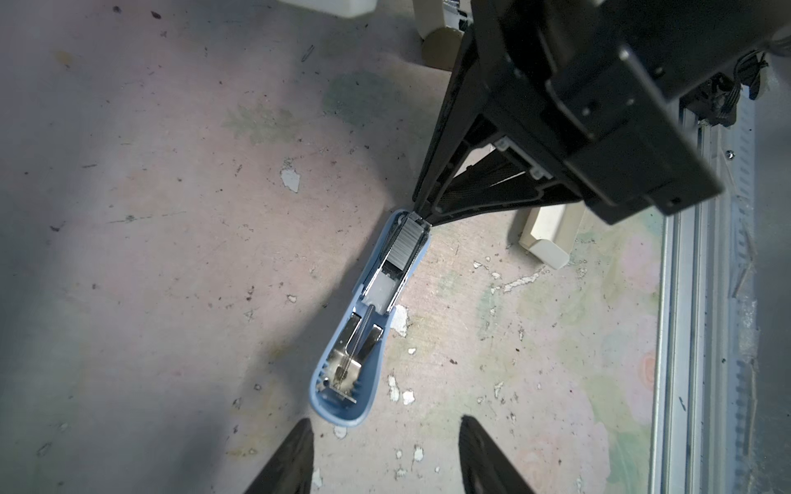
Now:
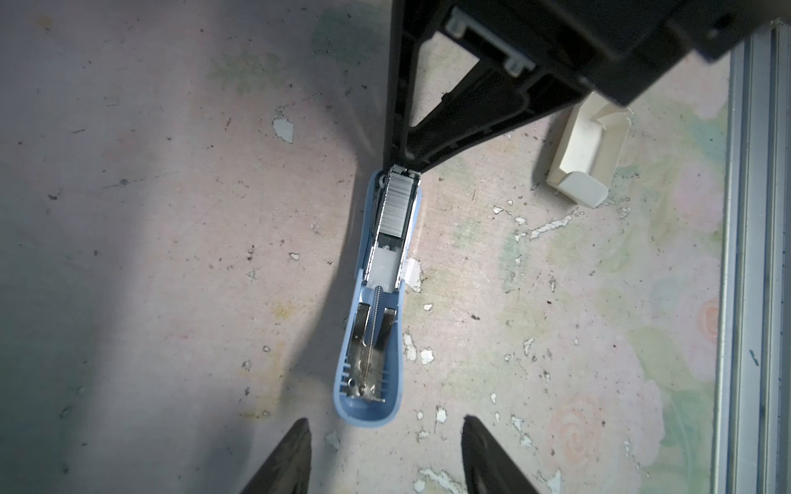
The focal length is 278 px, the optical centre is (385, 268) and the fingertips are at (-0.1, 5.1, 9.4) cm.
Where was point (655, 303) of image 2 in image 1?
[605, 353]
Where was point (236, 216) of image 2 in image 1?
[239, 257]
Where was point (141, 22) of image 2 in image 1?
[162, 69]
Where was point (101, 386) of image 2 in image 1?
[85, 423]
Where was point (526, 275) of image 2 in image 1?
[499, 324]
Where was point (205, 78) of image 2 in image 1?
[220, 126]
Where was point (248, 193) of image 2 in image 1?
[252, 236]
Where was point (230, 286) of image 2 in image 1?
[228, 324]
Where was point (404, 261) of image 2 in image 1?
[396, 300]
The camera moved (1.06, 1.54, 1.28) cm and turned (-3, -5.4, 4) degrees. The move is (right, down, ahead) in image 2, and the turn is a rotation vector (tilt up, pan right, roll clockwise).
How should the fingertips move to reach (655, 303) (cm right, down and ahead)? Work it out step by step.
Same point in image 1: (605, 353)
Lens distortion: small, but non-square pixels can throw off triangulation
Depth ≈ 18.3 cm
Right of the camera ≈ 17.9 cm
Down from the camera ≈ 2.1 cm
Offset = (right, down, depth) − fingertips = (17.9, 2.1, 18.3) − (-0.1, 5.1, 9.4) = (18.0, -3.0, 8.9) cm
Between the fingers? no
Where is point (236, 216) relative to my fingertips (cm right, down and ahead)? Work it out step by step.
Same point in image 1: (239, 257)
Lens distortion: small
Corrected for the turn = (239, 257) rotated by (3, 5.4, -4) degrees = (270, 252)
Disparity in y = 252 − 216 = 36 px
Pixels from centre = 252 − 268 = -16 px
Depth = (focal length × move down − pixels from centre × move ahead) / disparity = (278 × 1.54 − (-16) × 1.28) / 36 = (428.12 − (-20.48)) / 36 = 448.6 / 36 = 12.5 cm
Right of the camera = (x − centre x) × depth / focal length = (236 − 385) × 12.5 / 278 = -6.7 cm
Down from the camera = (y − centre y) × depth / focal length = (216 − 268) × 12.5 / 278 = -2.3 cm
Offset = (right, down, depth) − fingertips = (-6.7, -2.3, 12.5) − (-0.1, 5.1, 9.4) = (-6.6, -7.4, 3.1) cm
Between the fingers? no
